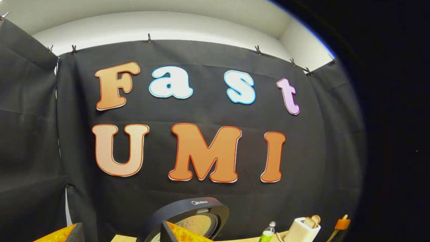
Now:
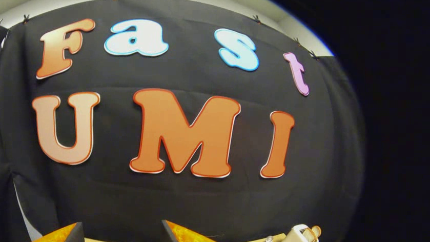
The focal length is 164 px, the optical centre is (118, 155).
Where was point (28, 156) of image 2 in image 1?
[80, 171]
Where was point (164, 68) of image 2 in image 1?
[191, 108]
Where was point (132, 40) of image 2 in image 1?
[168, 85]
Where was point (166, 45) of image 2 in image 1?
[191, 90]
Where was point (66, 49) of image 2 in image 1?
[120, 89]
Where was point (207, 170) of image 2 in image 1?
[221, 178]
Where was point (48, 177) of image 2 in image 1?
[95, 189]
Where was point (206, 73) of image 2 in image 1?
[218, 110]
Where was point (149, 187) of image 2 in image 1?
[181, 191]
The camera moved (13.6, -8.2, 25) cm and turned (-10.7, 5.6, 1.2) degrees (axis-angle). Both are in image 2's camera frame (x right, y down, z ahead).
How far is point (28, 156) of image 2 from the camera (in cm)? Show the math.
In image 1: (80, 171)
Lens distortion: too large to triangulate
Estimated depth ≈ 75.8 cm
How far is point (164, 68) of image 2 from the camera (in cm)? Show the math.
In image 1: (191, 108)
Lens distortion: too large to triangulate
Estimated depth ≈ 48.5 cm
